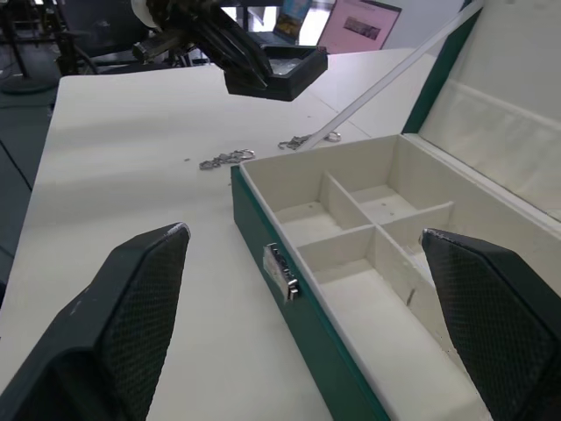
[request] Order the surface at x=467, y=89 and the surface at x=102, y=297 by distance to the camera: which is closest?
a) the surface at x=102, y=297 b) the surface at x=467, y=89
[reply] a) the surface at x=102, y=297
[request] From where the camera stands, is the surface at x=53, y=331 or the surface at x=372, y=318 closer?
a) the surface at x=53, y=331 b) the surface at x=372, y=318
[reply] a) the surface at x=53, y=331
[request] I'd like the distance from the camera to the surface at x=28, y=219.
a) 30.9 cm b) 48.5 cm c) 76.3 cm
[reply] a) 30.9 cm
[request] Looking at this photo, what's the depth of the surface at x=348, y=308?
a) 39.6 cm b) 14.4 cm c) 23.8 cm d) 8.6 cm
[reply] c) 23.8 cm
[request] How far is the surface at x=461, y=244 from me, looking through this camera?
a) 4.7 cm b) 8.3 cm
[reply] b) 8.3 cm
[request] Could you tell me how far apart the surface at x=461, y=244 and the surface at x=348, y=308 really are?
a) 10.4 cm b) 16.6 cm c) 6.5 cm
[reply] b) 16.6 cm
